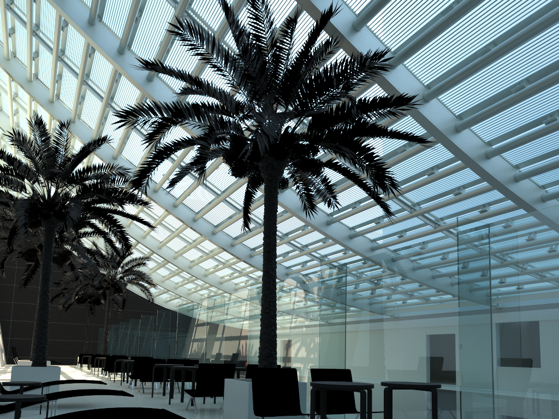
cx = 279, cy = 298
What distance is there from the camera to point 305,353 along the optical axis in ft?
29.6

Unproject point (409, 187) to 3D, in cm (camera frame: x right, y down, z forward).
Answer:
(328, -280, 1202)

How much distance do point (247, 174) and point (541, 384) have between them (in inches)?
234

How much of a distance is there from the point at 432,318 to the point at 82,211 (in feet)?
30.7

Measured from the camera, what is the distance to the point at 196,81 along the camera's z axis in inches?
289

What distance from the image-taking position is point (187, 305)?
15.5 metres

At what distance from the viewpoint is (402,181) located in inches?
493

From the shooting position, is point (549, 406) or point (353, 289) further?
point (353, 289)

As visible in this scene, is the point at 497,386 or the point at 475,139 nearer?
the point at 497,386

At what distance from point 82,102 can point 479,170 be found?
13907mm

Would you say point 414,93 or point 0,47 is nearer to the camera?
point 414,93

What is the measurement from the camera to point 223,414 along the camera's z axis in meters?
7.83

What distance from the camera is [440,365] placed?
6045mm

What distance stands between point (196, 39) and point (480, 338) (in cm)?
568

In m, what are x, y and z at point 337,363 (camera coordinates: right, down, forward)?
(0.95, 1.07, 7.79)

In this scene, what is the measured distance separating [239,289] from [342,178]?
1394 cm

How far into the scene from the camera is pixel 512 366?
202 inches

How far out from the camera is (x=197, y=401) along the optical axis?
10447 millimetres

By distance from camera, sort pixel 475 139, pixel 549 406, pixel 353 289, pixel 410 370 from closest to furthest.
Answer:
pixel 549 406
pixel 410 370
pixel 353 289
pixel 475 139

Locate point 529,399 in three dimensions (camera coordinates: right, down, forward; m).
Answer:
(2.59, 1.05, 4.93)

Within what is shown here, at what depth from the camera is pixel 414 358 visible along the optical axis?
21.2 ft

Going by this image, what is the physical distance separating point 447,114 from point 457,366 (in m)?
6.01

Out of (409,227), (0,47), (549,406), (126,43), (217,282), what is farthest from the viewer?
(217,282)
